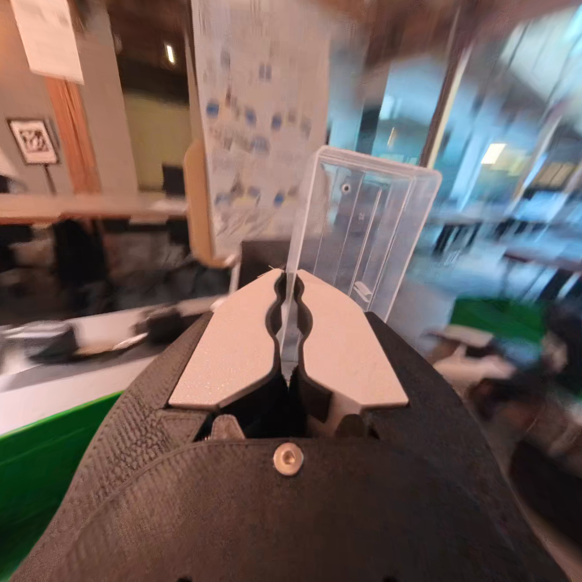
In this image, the depth of the green bin at pixel <38, 456> is roughly 0.23m.
For the spot at <537, 136> versus the spot at <364, 546>, the deeper object is the spot at <537, 136>.
Looking through the camera, the spot at <399, 170> is about 0.12m away.
Relative to the camera, the spot at <439, 0> sits at a depth of 3.49m.
Taking depth into account, the green bin at pixel <38, 456> and the spot at <305, 247> are 0.32m apart.
